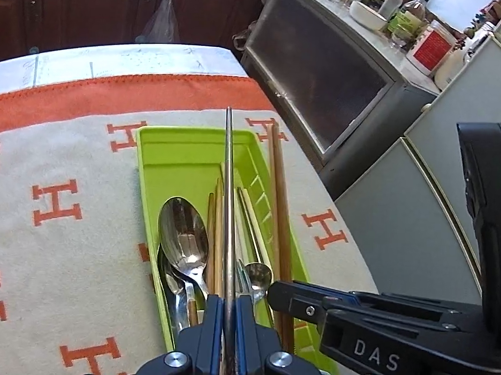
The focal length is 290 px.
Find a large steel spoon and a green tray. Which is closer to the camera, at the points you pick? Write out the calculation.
Large steel spoon: pixel (184, 240), depth: about 22.5 cm
Green tray: pixel (179, 159), depth: about 28.2 cm
Comparison: 22.5 < 28.2
Closer: large steel spoon
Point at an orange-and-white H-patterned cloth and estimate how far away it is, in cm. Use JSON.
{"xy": [7, 282], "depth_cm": 18.2}
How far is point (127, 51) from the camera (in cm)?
37.3
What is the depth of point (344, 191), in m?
0.803
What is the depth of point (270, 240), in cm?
26.2
